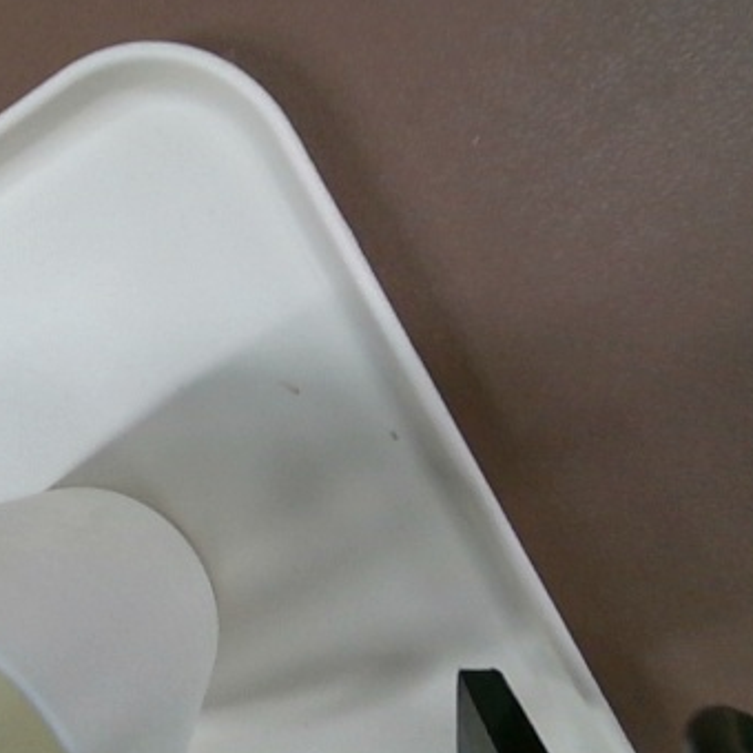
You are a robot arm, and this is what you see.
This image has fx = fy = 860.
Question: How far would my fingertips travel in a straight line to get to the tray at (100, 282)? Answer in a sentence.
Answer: Distance from the claw tips to the tray at (100, 282) is estimated at 8.4 cm.

